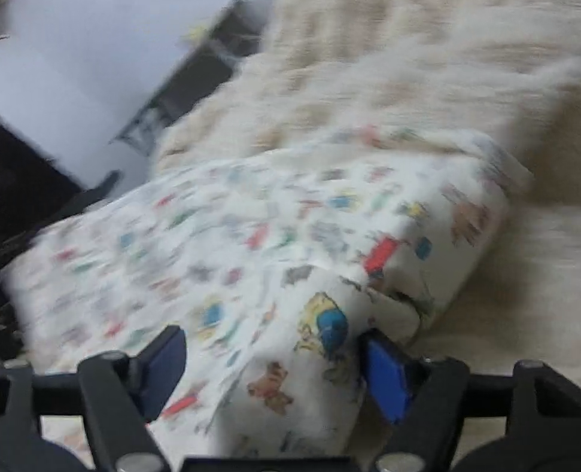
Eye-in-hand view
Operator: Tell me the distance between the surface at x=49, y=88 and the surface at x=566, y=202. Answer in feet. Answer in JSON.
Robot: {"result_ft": 9.9}
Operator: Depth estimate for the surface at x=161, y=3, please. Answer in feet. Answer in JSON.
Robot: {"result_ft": 6.9}
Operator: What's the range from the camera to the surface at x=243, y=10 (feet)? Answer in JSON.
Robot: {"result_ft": 6.7}
